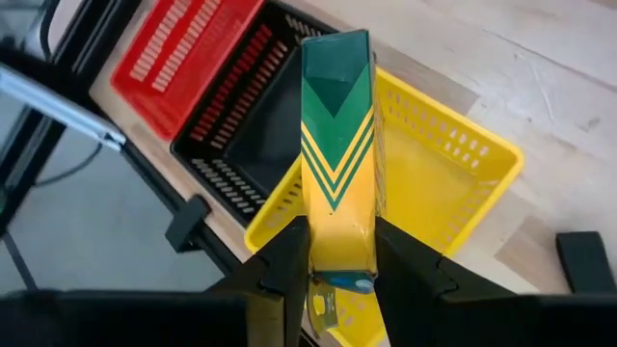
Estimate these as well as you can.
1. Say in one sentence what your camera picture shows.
My gripper is holding a yellow and green box over a yellow basket, with a black basket and a red basket beside it on a light wooden surface.
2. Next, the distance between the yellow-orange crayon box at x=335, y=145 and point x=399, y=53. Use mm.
About 199 millimetres apart.
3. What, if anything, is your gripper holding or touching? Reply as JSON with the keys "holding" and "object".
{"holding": true, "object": "yellow and green box"}
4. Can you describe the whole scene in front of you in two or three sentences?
I'm looking down at a light wooden surface with red, black and yellow plastic baskets lined up on it. A yellow box with a green end and chevron stripes is between my dark gripper fingers, above the yellow basket. A black object lies on the right, and a dark frame runs along the left side with a grey floor beyond it.
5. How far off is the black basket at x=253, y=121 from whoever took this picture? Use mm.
Looks like 306 millimetres.
